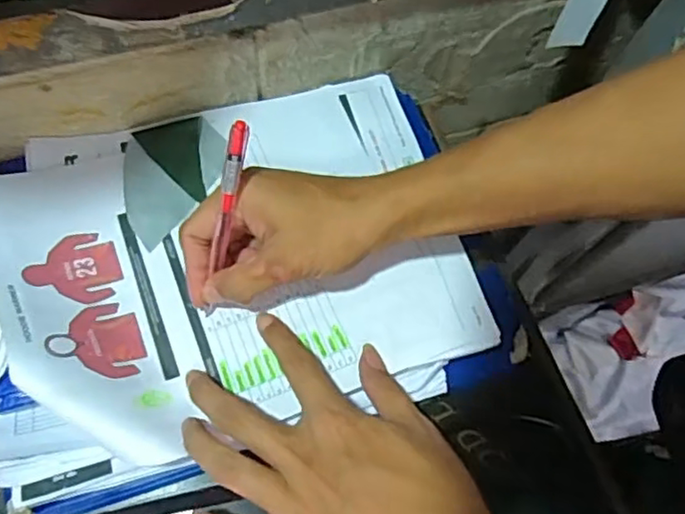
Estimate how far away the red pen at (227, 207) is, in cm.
38.3
